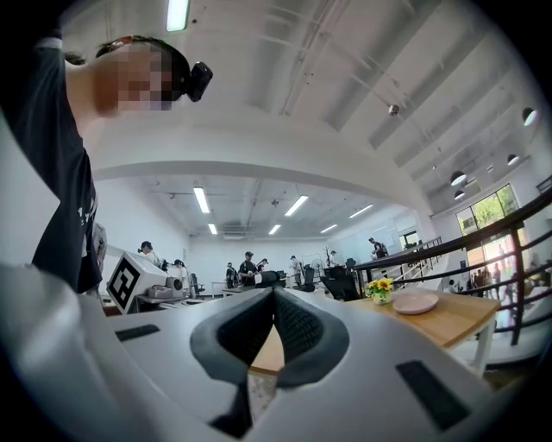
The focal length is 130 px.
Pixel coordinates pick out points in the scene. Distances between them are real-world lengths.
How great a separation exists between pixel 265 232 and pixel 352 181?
4.475 meters

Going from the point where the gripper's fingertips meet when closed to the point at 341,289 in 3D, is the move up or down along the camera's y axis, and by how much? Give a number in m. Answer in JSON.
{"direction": "down", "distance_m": 0.825}

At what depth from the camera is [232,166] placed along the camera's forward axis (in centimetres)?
124.7

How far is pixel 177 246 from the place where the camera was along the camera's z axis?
415.8cm

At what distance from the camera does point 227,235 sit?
5468 mm

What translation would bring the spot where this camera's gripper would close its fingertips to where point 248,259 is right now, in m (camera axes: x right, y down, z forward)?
(-0.690, 0.871, 3.220)

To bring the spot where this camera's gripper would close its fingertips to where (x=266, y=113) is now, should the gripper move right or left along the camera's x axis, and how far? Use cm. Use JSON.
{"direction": "left", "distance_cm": 12.3}

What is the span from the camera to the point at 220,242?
5.391 meters

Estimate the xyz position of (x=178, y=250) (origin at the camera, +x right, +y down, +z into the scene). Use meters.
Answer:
(-3.653, 0.992, 4.185)

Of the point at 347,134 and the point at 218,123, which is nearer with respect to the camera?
the point at 218,123

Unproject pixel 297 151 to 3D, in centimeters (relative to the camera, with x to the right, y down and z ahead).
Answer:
(28.5, -95.2, 155.7)

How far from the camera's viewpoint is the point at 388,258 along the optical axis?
1.019m

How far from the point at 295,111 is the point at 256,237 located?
471.6 cm

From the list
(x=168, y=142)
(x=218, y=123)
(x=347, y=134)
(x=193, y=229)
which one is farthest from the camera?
(x=193, y=229)

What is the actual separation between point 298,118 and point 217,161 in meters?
1.749

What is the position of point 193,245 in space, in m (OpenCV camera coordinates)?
(-3.492, 0.907, 5.003)

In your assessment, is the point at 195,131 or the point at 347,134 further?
the point at 347,134

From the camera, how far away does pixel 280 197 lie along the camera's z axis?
14.322 ft

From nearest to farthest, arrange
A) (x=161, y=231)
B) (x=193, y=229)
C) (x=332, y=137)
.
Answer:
(x=332, y=137)
(x=161, y=231)
(x=193, y=229)

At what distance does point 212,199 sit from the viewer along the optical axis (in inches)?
149.81

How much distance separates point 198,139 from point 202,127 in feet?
0.787

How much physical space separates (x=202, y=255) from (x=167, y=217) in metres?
2.152

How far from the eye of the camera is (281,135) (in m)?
1.579

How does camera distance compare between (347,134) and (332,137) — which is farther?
(347,134)

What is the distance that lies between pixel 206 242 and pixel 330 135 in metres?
5.649

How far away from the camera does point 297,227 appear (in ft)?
19.231

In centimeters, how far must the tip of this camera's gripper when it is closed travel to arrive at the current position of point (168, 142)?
178.2
